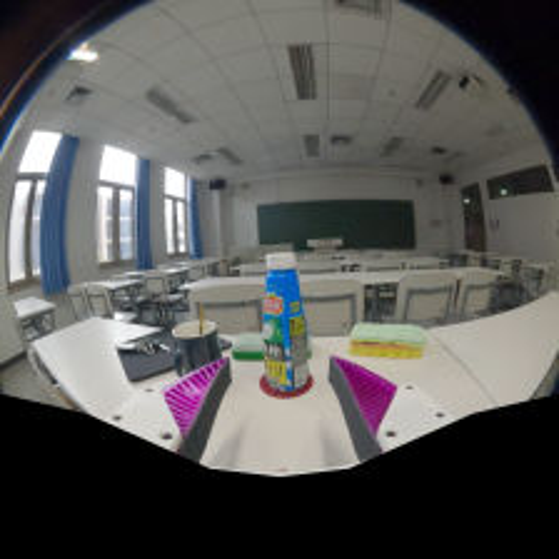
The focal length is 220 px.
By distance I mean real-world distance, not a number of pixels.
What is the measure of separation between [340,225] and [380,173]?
2.115m

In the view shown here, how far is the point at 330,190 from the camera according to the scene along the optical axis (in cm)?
581.7

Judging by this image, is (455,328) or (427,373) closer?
(427,373)

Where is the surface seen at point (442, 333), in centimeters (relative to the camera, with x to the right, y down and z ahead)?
(41.6, 13.9, 42.7)

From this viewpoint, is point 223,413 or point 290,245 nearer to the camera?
point 223,413

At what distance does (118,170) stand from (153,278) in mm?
2756

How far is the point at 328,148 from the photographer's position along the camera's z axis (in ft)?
13.347

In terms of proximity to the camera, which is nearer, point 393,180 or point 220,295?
point 220,295

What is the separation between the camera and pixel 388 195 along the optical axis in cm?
549.2

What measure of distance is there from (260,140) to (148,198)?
262.5 cm

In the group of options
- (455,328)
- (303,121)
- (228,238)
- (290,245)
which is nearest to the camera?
(455,328)

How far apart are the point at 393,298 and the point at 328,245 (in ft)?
10.776

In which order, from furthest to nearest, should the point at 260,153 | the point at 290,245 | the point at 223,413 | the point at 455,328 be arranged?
the point at 290,245 → the point at 260,153 → the point at 455,328 → the point at 223,413

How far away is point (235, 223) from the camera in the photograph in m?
6.500

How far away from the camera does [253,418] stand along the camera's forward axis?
0.267 metres

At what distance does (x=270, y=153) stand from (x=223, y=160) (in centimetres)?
114.7

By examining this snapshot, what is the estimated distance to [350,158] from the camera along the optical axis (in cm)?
462.8

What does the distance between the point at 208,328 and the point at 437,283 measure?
1.251 meters

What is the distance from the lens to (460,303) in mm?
1037

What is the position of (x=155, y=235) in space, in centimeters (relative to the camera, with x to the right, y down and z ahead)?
(-284.7, -98.6, 438.4)

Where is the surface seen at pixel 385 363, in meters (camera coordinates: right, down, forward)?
(0.203, 0.162, 0.362)

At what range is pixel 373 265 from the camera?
2.054 meters

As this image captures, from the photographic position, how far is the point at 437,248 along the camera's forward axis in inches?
211.93
